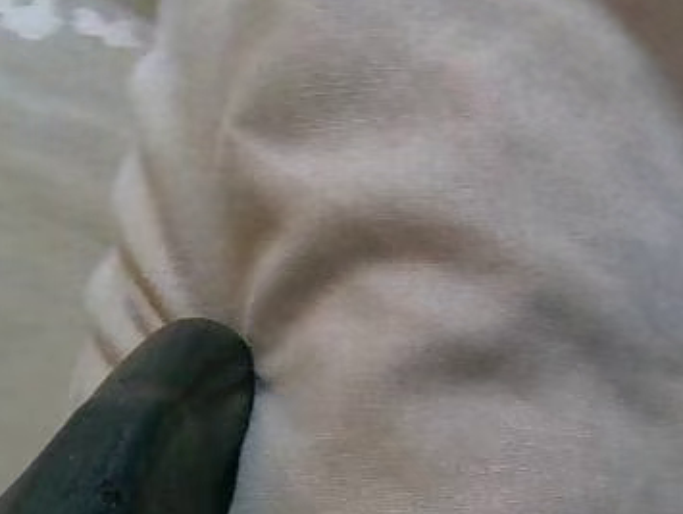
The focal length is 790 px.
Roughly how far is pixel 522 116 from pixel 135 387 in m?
0.056

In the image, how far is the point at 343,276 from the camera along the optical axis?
93mm

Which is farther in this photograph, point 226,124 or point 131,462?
point 226,124

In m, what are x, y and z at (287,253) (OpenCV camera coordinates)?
(-0.006, 0.000, 0.094)

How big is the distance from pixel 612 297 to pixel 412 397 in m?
0.027

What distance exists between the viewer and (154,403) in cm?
8.1

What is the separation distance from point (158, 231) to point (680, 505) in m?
0.080

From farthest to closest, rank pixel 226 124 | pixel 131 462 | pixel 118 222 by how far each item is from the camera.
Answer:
pixel 118 222
pixel 226 124
pixel 131 462

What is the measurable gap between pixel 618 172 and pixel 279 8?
0.051 metres

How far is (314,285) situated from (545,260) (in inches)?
1.08

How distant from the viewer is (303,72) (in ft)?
0.347

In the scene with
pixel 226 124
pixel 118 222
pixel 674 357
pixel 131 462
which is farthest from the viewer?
pixel 118 222

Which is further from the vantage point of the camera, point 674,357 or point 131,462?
point 674,357

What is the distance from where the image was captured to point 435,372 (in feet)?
0.275

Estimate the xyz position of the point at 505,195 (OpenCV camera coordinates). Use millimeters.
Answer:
(20, -7, 92)

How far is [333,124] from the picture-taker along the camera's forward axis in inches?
4.01

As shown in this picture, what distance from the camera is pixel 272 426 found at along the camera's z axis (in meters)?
0.094

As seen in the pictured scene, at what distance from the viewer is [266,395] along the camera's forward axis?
0.098 metres

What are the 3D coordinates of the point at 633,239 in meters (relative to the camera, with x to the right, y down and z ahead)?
(0.036, -0.002, 0.092)

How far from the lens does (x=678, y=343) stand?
0.090 m

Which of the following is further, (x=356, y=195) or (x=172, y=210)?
(x=172, y=210)

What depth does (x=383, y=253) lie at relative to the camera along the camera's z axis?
92 millimetres

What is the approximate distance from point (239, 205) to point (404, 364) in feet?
0.106
